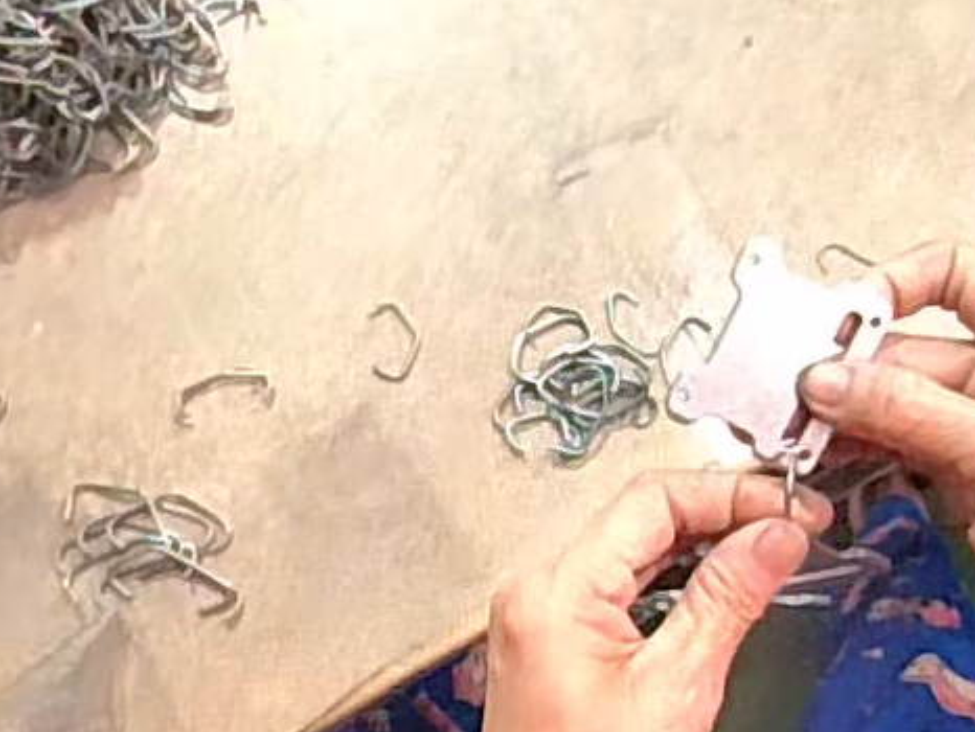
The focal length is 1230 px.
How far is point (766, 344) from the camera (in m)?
0.314
